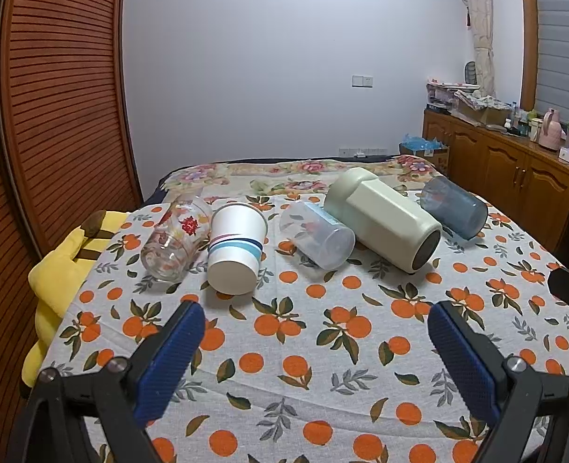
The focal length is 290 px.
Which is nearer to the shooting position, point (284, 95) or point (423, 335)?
point (423, 335)

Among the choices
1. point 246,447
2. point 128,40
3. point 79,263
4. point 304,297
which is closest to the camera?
point 246,447

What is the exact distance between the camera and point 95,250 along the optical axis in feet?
1.754

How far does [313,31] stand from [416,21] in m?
0.887

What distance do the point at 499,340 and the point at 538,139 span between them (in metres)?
1.724

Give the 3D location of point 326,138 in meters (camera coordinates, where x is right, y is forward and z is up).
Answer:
(0.330, 2.218, 0.749)

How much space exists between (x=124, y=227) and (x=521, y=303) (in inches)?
22.68

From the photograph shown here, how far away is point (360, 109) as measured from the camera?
6.889 ft

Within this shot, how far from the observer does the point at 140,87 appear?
73.29 inches

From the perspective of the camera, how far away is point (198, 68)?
6.054 feet

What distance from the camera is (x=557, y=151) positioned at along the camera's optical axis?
3.317 feet

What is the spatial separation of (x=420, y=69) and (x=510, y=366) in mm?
2540

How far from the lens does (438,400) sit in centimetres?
17.5

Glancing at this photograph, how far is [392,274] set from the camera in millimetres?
316

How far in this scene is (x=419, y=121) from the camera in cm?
215.7

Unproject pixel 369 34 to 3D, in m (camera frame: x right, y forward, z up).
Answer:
(0.611, 1.770, 1.524)

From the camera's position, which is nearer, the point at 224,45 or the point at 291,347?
the point at 291,347
